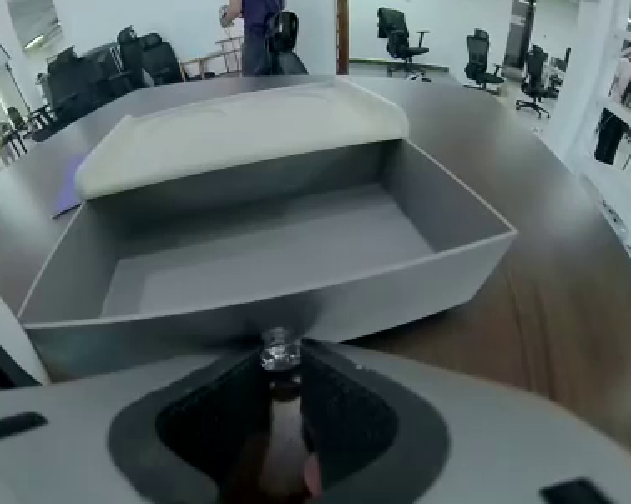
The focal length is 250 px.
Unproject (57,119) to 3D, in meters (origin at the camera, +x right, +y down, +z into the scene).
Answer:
(-2.442, -1.217, 1.448)

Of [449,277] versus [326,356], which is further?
[449,277]

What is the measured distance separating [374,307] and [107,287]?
18.0 cm

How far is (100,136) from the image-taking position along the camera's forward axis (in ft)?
1.31

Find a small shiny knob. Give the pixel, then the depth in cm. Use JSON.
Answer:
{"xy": [279, 344], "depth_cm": 10.4}

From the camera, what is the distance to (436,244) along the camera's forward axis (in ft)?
0.57

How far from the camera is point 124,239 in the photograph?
0.581 feet

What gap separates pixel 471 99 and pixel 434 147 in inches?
13.09

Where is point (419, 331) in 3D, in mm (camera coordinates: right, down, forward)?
(65, 50, 152)

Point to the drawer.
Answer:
(247,294)

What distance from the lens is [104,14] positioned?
150.0 centimetres

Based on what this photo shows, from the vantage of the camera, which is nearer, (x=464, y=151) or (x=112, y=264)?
(x=112, y=264)

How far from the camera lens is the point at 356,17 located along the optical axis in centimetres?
326.2

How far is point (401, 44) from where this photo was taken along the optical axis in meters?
3.21

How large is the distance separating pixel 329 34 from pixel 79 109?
255.6 cm

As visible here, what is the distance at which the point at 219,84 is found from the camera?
2.023ft

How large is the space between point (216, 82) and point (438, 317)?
2.739 feet

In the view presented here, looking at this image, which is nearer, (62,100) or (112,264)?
(112,264)

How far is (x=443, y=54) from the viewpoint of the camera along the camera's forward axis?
3.54 m
